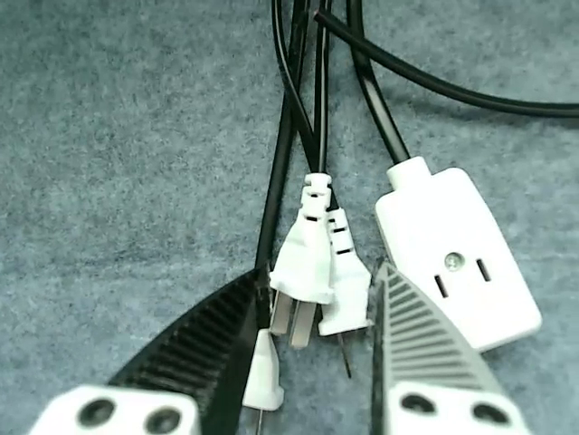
Between the surface at x=41, y=199 and the white outlet socket at x=457, y=258, the one closer to the camera is the white outlet socket at x=457, y=258.
Looking at the surface at x=263, y=45 and the surface at x=550, y=351, what sits nearer the lens is the surface at x=550, y=351.
Of the two, the surface at x=573, y=365 and the surface at x=411, y=333, the one nearest the camera is the surface at x=411, y=333.
The z-distance from the camera to the surface at x=124, y=223 is 15.3 cm.
The surface at x=142, y=261 sits 15.1 cm from the camera.
